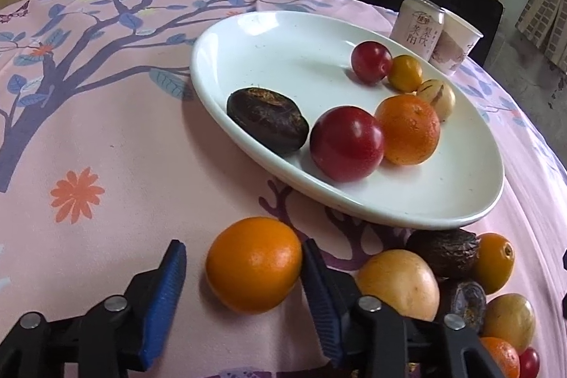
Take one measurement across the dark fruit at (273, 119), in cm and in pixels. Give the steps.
Physical size ≈ 4.8 cm
Endpoints: (233, 92), (305, 141)
Size in pixels = √((305 − 233)² + (141 − 92)²) = 87 px
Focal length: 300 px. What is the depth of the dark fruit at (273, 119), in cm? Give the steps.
Depth = focal length × physical size / size in pixels = 300 × 4.8 / 87 = 16.6 cm
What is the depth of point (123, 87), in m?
0.201
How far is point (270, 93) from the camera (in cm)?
16.4
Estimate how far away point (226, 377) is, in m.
0.098
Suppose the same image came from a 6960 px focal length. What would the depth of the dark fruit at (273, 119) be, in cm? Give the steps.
Depth = focal length × physical size / size in pixels = 6960 × 4.8 / 87 = 384.0 cm
